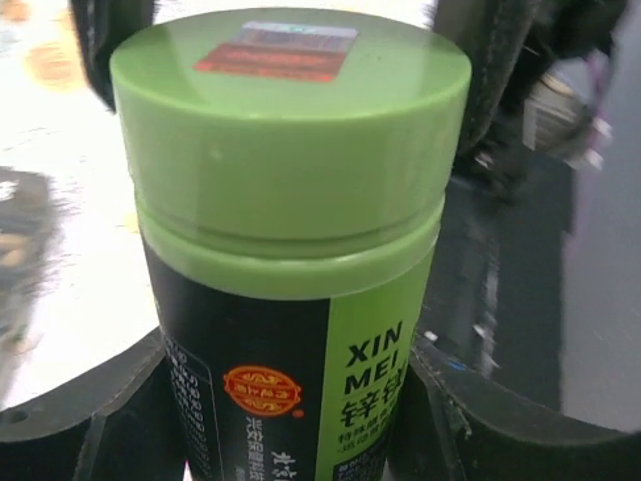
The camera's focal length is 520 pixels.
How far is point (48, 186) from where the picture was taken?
26.9 centimetres
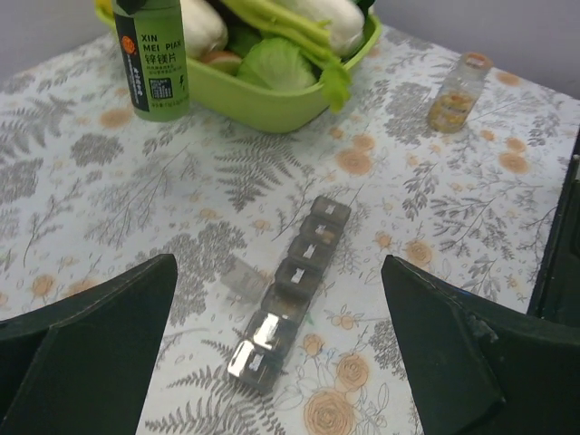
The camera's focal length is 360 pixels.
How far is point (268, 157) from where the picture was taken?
44.2 centimetres
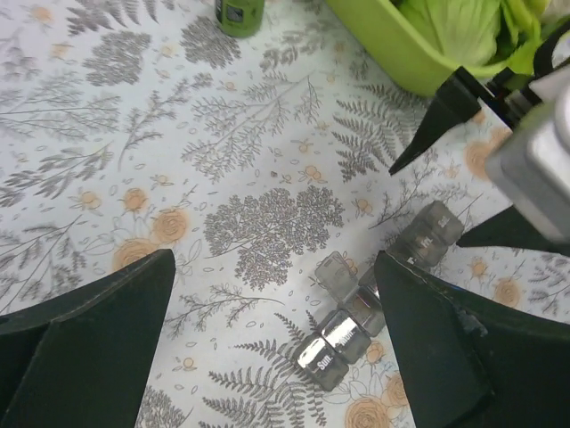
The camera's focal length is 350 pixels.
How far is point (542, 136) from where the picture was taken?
11.0 centimetres
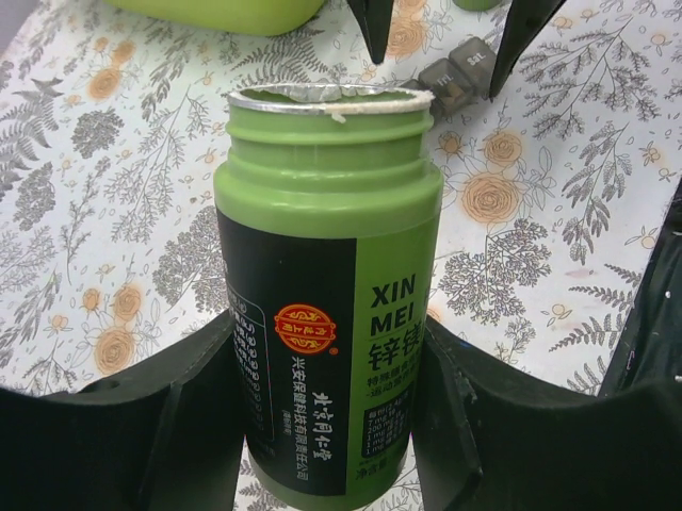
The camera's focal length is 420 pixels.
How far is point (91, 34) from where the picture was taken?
47.4 centimetres
